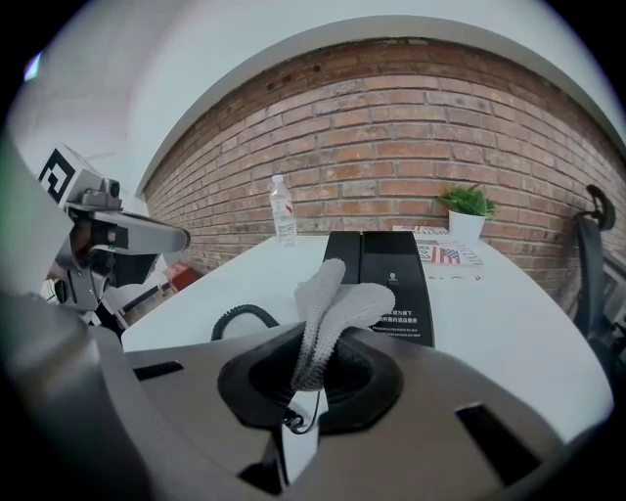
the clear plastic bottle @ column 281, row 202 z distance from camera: 424 mm.
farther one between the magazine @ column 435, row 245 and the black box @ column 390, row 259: The magazine.
